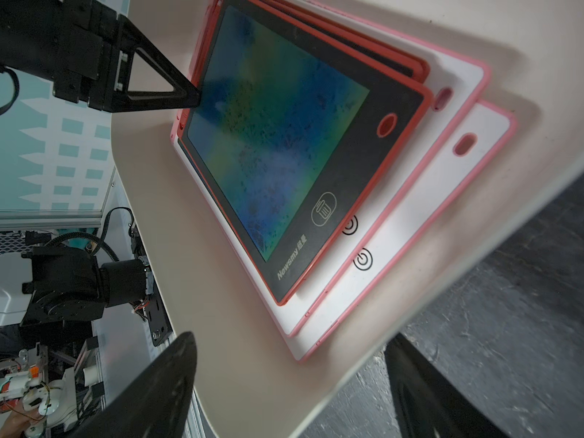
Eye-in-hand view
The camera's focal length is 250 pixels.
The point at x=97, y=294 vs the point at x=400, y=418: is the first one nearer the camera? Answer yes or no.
No
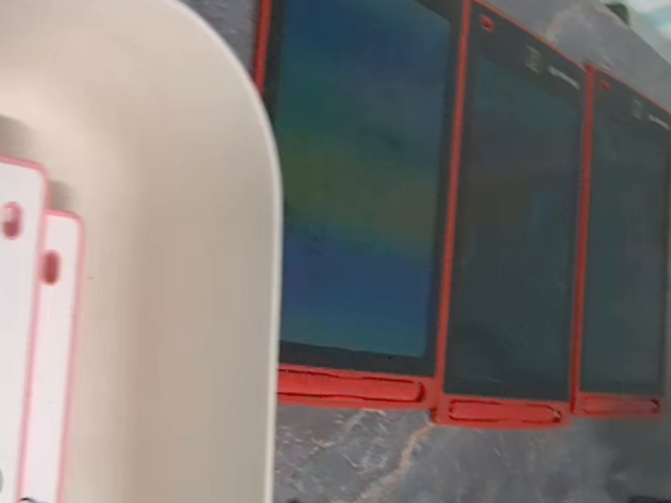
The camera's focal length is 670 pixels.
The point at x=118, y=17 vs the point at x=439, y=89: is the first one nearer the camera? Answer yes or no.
Yes
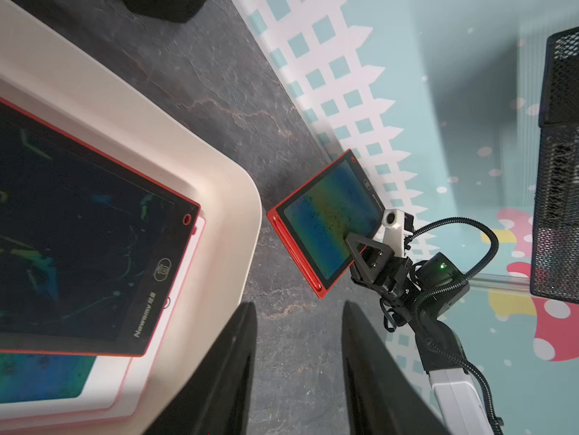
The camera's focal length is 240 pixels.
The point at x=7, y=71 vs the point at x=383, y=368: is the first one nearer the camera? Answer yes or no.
No
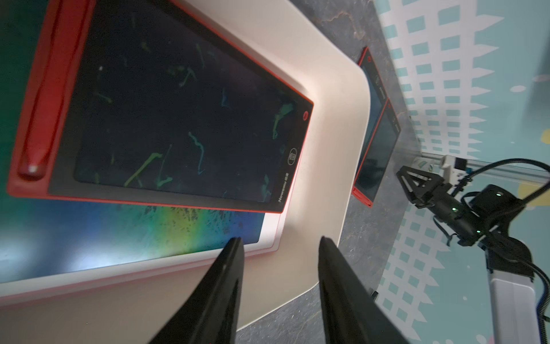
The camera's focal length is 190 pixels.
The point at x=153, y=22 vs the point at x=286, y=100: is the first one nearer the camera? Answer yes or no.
Yes
